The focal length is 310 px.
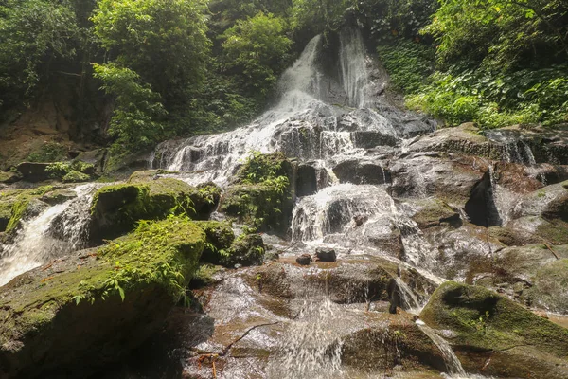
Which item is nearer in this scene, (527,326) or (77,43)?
(527,326)

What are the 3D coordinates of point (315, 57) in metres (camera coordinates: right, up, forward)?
(2.18, 9.08, 21.42)

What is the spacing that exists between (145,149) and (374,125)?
10082 mm

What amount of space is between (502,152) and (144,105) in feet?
44.7

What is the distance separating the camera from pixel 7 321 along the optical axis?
7.80 ft

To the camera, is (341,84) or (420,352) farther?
(341,84)

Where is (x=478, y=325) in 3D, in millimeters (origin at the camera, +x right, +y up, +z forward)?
(2150, -1501, 3441)

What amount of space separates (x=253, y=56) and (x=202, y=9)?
408 centimetres

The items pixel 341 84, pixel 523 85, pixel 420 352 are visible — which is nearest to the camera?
pixel 420 352

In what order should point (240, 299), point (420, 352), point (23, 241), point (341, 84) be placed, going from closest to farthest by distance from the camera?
point (420, 352), point (240, 299), point (23, 241), point (341, 84)

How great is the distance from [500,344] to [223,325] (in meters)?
2.92

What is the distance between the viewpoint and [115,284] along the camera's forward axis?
2582mm

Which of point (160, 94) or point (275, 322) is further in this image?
point (160, 94)

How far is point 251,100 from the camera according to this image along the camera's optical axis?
62.1ft

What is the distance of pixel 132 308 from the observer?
274 cm

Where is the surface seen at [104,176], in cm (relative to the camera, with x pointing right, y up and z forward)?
(-724, 52, 1257)

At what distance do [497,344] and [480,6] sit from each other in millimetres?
10812

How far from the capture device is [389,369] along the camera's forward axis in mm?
2969

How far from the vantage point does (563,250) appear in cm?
519

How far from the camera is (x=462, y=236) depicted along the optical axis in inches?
243

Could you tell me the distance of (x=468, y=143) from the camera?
28.1 ft

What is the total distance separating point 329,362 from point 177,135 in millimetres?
14268

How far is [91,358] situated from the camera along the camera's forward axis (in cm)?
268
